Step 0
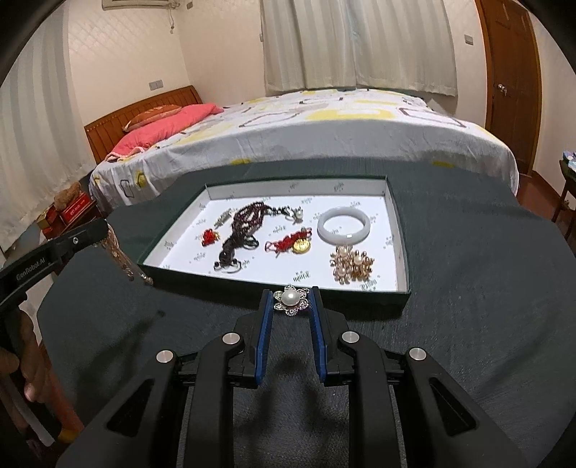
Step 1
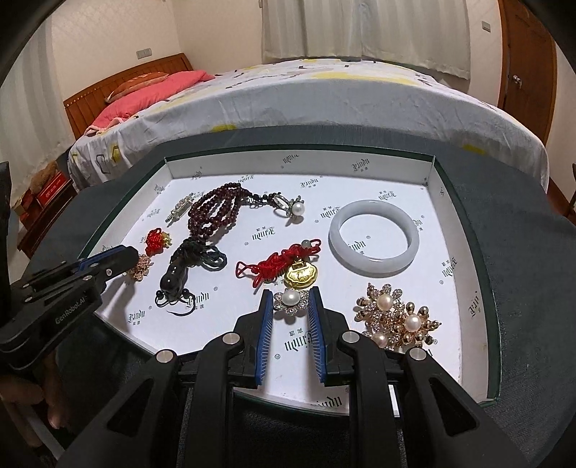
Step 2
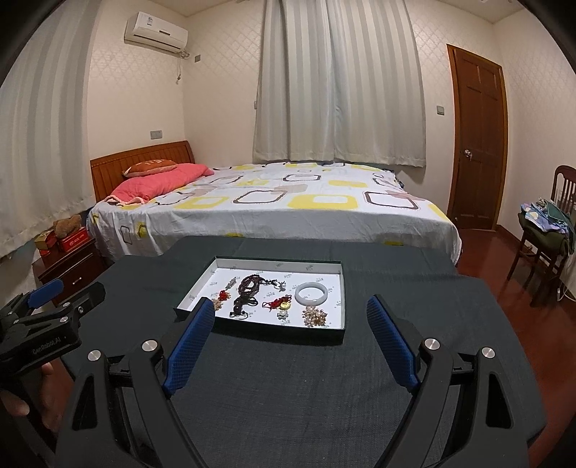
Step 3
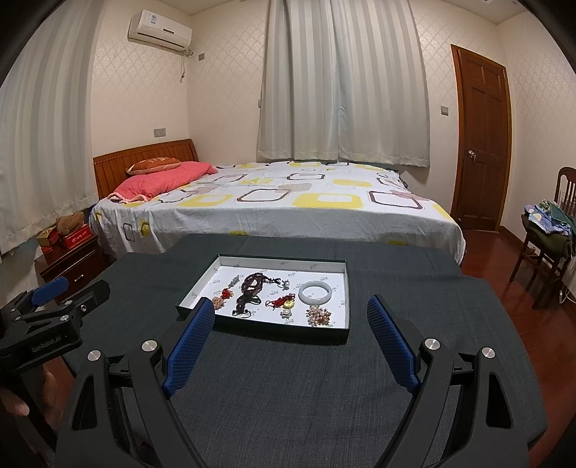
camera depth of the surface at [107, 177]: 118.0 cm.
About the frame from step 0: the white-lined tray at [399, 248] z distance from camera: 21.1 cm.
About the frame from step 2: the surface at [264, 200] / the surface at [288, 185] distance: 28.1 cm.
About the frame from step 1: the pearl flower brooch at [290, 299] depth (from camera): 12.5 cm.
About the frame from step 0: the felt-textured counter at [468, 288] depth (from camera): 17.5 cm.
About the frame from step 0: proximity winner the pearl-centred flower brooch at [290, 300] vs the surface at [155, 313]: The pearl-centred flower brooch at [290, 300].
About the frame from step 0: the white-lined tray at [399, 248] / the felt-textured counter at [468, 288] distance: 9.3 cm.
